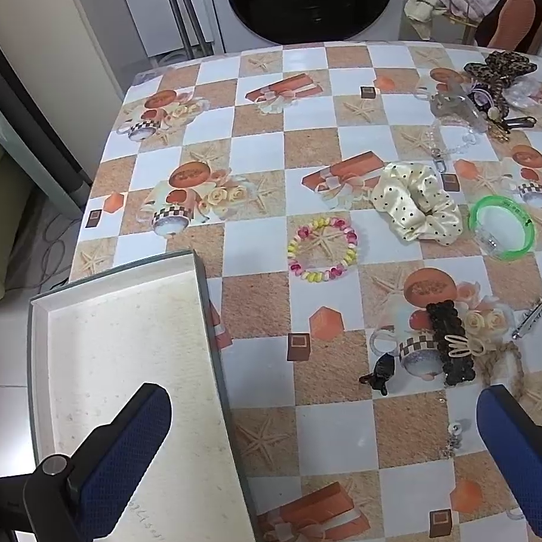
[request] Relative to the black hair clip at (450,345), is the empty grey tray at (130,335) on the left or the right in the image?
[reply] left
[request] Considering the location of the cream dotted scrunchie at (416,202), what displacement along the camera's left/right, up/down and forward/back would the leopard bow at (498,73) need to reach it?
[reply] 172 millimetres left / 234 millimetres down / 91 millimetres back
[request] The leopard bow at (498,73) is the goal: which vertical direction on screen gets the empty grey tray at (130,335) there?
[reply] up
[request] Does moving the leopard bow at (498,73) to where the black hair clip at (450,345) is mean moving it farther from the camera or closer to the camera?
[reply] closer
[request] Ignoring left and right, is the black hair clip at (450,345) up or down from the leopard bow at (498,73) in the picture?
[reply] down
